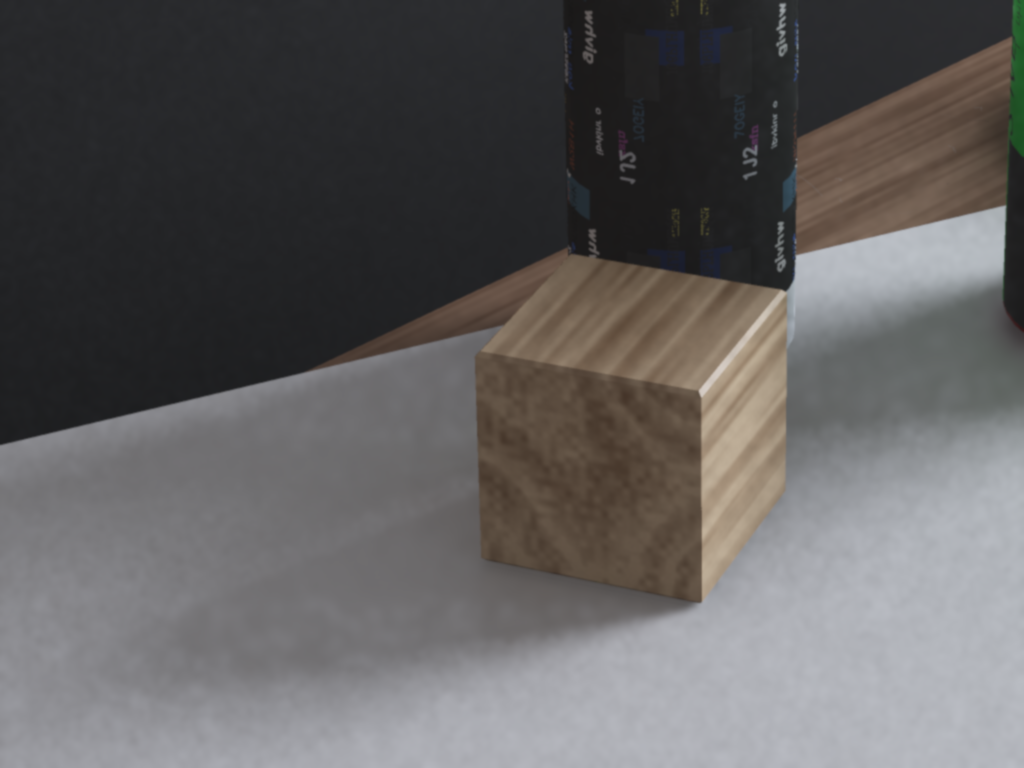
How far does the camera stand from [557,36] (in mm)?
1458

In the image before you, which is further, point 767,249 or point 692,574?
point 767,249

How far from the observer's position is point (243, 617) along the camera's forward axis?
2.707 feet

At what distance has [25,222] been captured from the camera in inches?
51.16

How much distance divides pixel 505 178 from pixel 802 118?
0.545 ft

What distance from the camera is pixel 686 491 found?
2.669 ft

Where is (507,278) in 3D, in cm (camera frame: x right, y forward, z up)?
(-0.1, 96.0, 2.5)

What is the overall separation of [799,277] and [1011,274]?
0.06 m

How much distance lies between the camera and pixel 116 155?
131.9cm

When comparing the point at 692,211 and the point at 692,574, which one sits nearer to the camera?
the point at 692,574

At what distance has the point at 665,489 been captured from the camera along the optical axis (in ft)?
2.67

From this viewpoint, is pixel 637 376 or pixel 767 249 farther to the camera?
pixel 767 249

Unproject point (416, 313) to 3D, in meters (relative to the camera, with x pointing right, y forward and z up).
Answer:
(-0.034, 1.451, 0.025)

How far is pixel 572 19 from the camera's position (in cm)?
88.6

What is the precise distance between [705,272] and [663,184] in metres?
0.02

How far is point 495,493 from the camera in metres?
0.83

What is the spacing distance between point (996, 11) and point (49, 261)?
0.50 metres

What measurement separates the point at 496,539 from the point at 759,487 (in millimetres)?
57

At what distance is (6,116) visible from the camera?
1.28 m

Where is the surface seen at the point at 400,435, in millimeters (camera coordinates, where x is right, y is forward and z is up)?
(-25, 891, -11)

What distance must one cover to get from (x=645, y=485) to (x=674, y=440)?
1.3 cm
